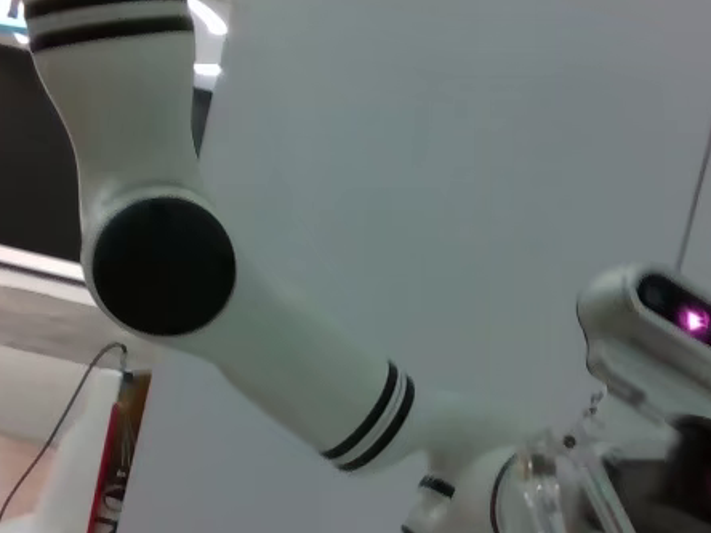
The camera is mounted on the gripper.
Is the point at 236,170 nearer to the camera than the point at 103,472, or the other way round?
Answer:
the point at 236,170
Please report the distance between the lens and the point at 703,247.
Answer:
approx. 71.7 centimeters
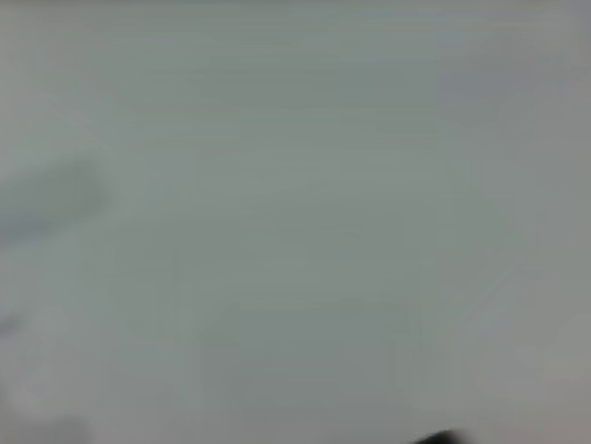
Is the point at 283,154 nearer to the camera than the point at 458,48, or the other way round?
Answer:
the point at 283,154
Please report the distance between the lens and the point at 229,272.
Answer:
approx. 41.5 centimeters
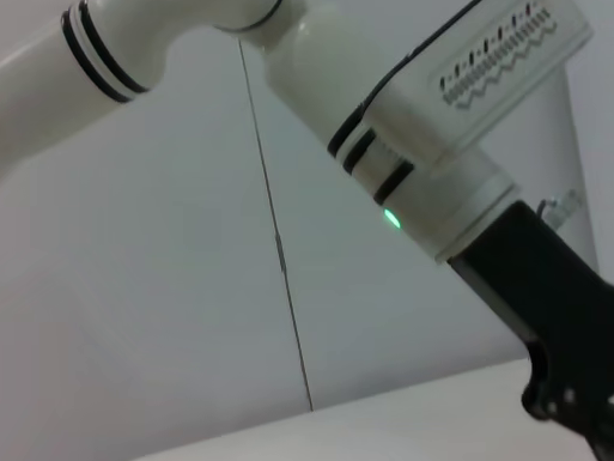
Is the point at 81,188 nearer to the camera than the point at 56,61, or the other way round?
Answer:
the point at 56,61
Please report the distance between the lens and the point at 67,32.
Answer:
approx. 37.7 centimeters
